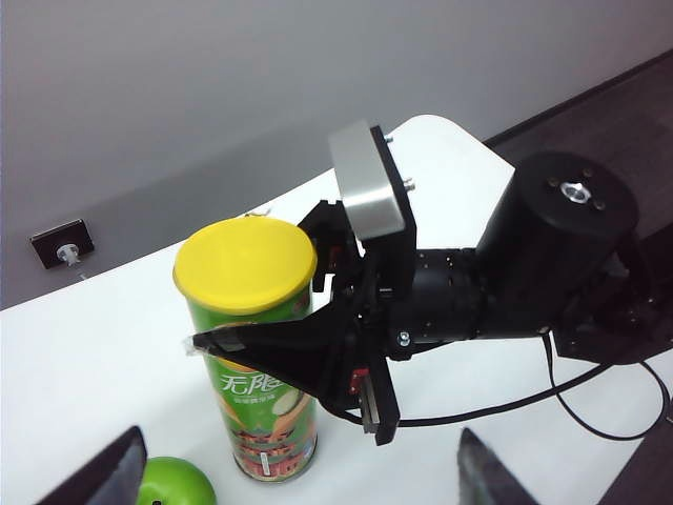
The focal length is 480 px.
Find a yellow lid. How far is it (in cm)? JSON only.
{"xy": [242, 265], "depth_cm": 23.9}
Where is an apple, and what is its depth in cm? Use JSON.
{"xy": [171, 481], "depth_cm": 30.9}
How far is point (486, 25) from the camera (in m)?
1.189
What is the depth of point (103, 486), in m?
0.079
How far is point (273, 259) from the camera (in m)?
0.245
